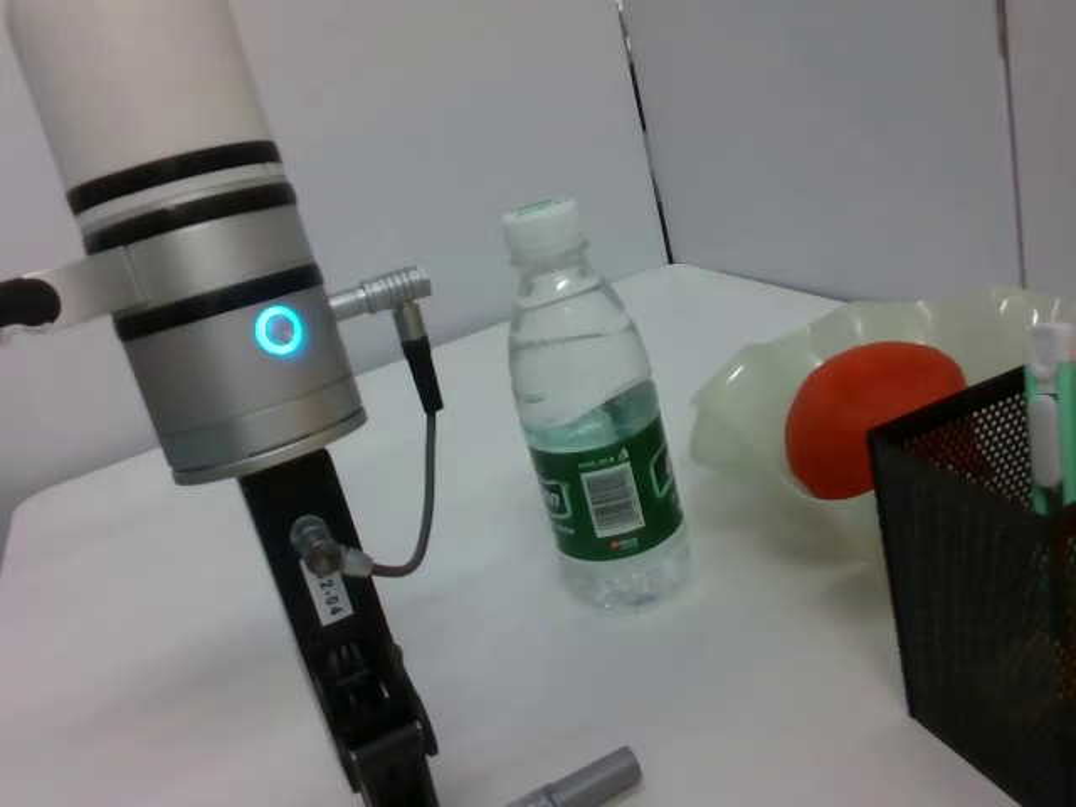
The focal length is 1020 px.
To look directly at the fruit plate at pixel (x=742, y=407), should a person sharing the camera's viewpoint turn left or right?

right

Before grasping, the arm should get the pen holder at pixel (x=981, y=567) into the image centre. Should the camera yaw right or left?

right

